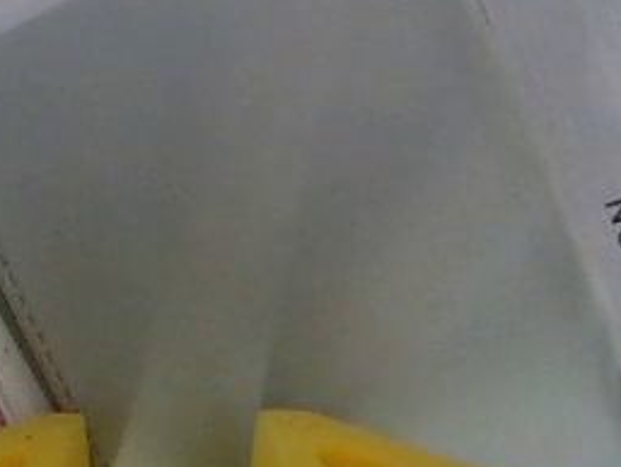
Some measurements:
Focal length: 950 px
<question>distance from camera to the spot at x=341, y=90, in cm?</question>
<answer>9.1 centimetres.</answer>
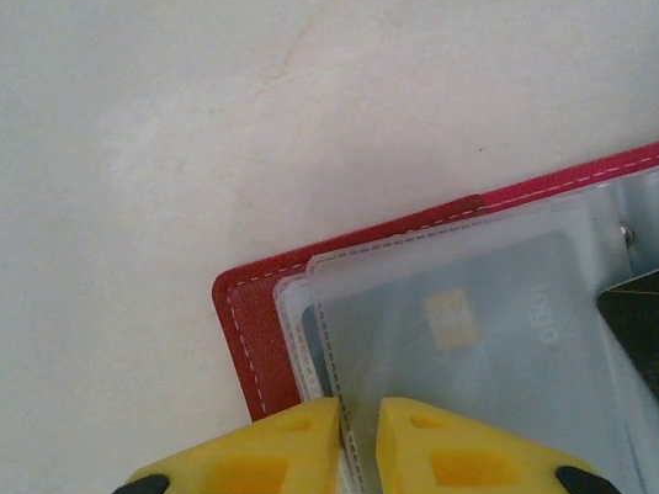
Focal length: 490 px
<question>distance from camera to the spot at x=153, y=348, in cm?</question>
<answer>10.8 centimetres.</answer>
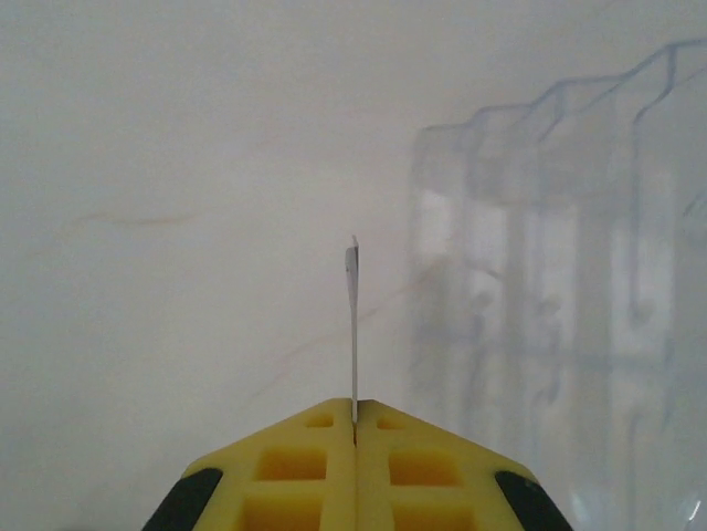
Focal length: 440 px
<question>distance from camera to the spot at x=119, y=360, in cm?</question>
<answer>26.5 centimetres.</answer>
